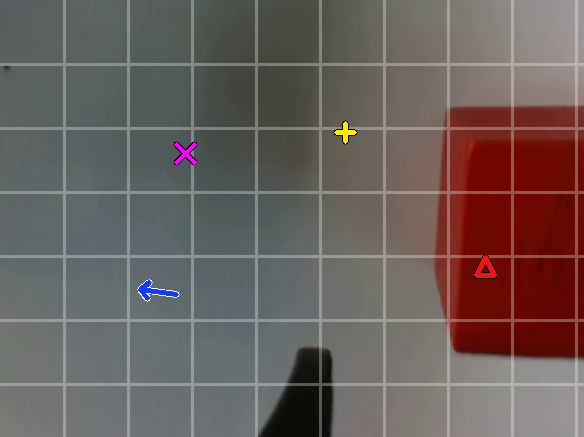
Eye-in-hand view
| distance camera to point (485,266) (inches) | 5.4 |
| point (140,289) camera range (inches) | 8.3 |
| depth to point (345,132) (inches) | 7.3 |
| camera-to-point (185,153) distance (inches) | 7.6 |
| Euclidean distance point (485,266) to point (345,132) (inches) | 2.6 |
